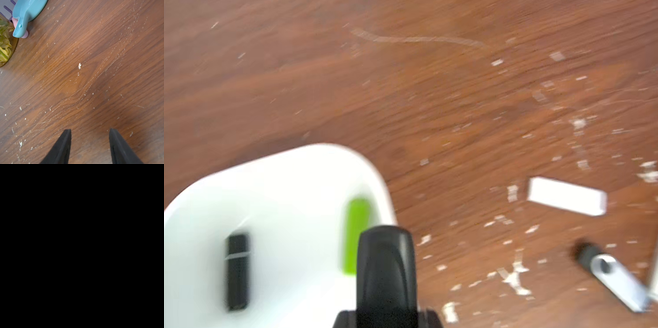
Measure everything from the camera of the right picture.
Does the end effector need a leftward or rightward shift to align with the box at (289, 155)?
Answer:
left
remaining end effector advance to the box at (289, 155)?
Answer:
13cm
